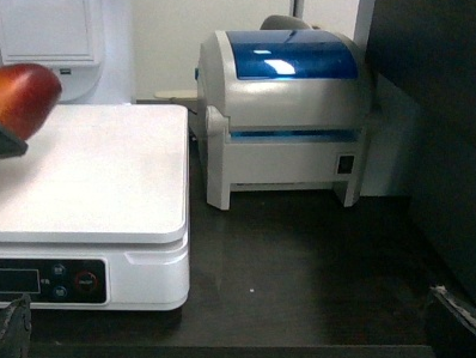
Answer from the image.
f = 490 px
**Question:** How far to go forward till I'm level with the white scale seen at x=53, y=249?
[A] 35 centimeters
[B] 22 centimeters
**Answer:** B

**Question:** How far to go forward till I'm level with the white printer seen at x=284, y=93?
[A] 174 centimeters
[B] 40 centimeters
[C] 84 centimeters
**Answer:** B

**Question:** Is the white scale seen at x=53, y=249 located at the right of the gripper, in this picture?
[A] Yes
[B] No
**Answer:** B

**Question:** State the lateral offset of the white printer seen at x=284, y=93 with respect to the gripper tips.
[A] right 9 centimeters
[B] left 9 centimeters
**Answer:** A

